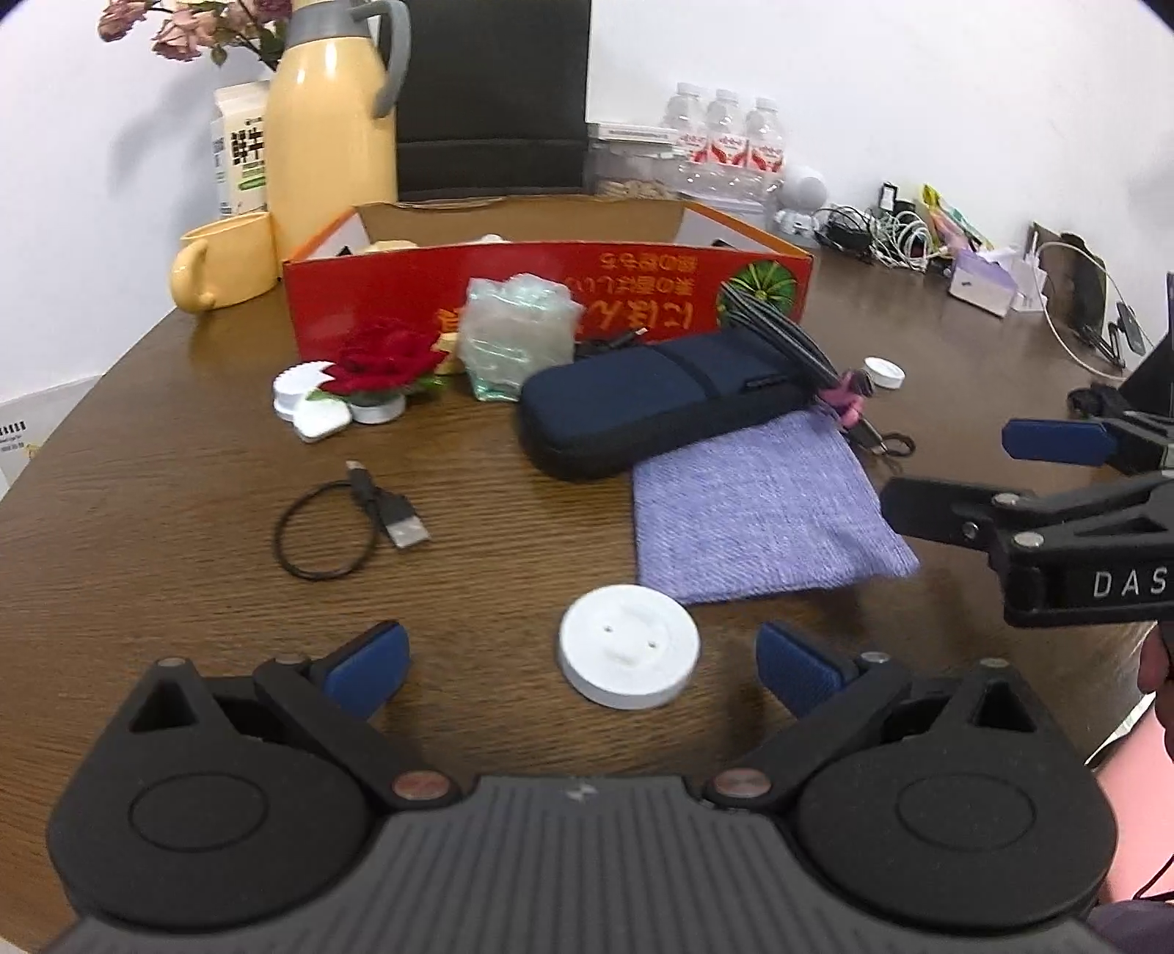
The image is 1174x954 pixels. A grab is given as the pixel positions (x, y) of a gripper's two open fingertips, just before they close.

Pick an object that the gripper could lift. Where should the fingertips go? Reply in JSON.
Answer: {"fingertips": [[351, 526], [420, 492]]}

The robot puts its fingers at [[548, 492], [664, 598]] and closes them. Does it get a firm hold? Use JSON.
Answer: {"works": false, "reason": "slips"}

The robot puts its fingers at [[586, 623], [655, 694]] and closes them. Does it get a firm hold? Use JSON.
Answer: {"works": false, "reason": "too_narrow"}

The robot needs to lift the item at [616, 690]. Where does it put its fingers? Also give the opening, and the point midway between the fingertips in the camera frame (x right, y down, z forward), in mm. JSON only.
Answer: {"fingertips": [[528, 630], [730, 668]], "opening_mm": 62, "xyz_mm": [13, 48, 158]}

